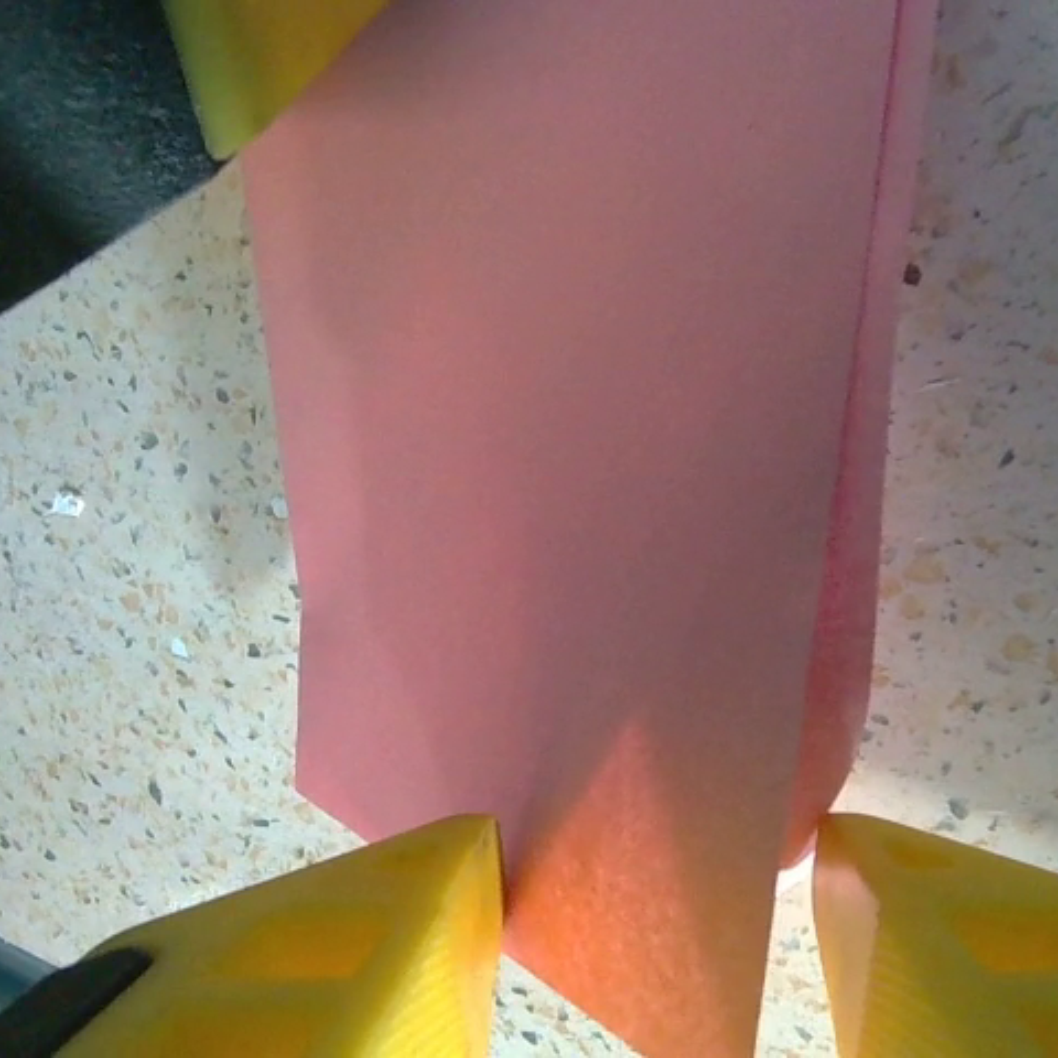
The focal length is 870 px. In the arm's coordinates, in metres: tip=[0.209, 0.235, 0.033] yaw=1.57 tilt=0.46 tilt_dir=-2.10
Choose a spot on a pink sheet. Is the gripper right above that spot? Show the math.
Pink sheet: pixel (576, 276)
Spot straight below the gripper: (706, 790)
Gap right in the picture ≈ -0.018 m
Gap up in the picture ≈ 0.062 m
Picture right, in the arm's axes = (cos(yaw), sin(yaw)) = (cos(1.57), sin(1.57)) = (0.001, 1.000)
Picture up, in the arm's axes = (-sin(yaw), cos(yaw)) = (-1.000, 0.001)
Move = gap right · picture right + gap up · picture up = -0.018 · (0.001, 1.000) + 0.062 · (-1.000, 0.001) = (-0.062, -0.018) m
Target = tip + move = (0.209, 0.235) + (-0.062, -0.018) = (0.147, 0.217) m
Distance to move = √((-0.062)² + (-0.018)²) = 0.065 m
Lined up (within 0.02 m)? 0.065 ≥ 0.02, so no
